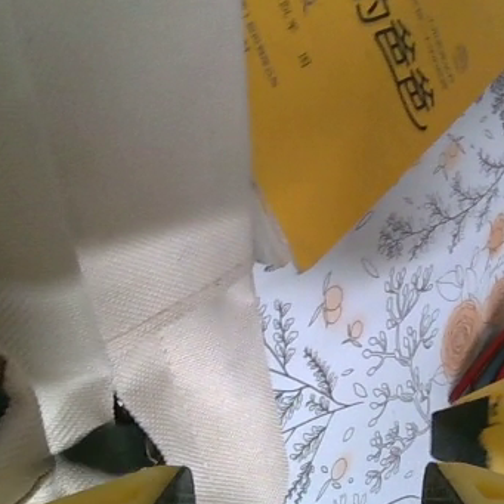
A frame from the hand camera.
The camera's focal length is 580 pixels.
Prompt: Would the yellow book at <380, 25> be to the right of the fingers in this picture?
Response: Yes.

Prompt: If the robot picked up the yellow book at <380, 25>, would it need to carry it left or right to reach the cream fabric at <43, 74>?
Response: Left.

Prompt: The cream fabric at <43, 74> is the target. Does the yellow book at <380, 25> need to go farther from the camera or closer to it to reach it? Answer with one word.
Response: Closer.

